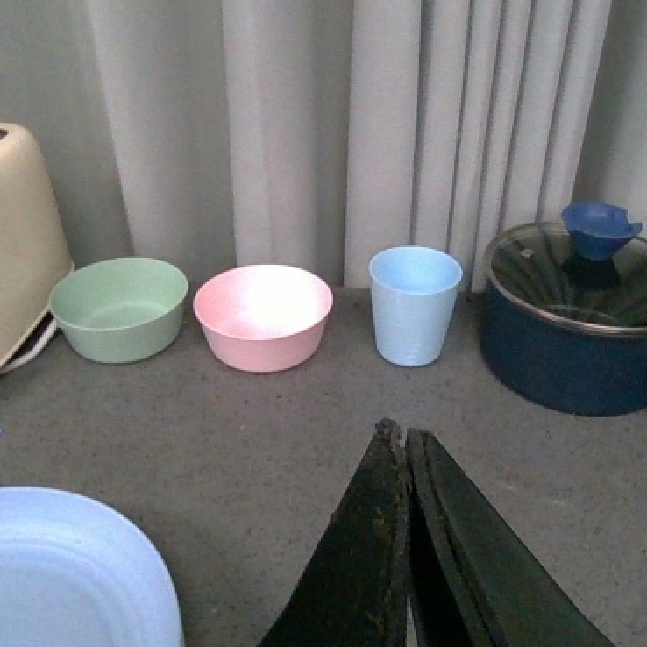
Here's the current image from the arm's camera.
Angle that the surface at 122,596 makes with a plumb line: 58 deg
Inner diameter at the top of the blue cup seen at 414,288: 7 cm
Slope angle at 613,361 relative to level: 86 deg
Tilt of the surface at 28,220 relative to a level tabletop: 86 deg
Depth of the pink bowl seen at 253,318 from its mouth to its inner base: 4 cm
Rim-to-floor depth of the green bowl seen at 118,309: 4 cm
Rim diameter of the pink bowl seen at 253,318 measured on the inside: 11 cm
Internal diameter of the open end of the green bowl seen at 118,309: 11 cm
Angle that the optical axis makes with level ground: 34 deg
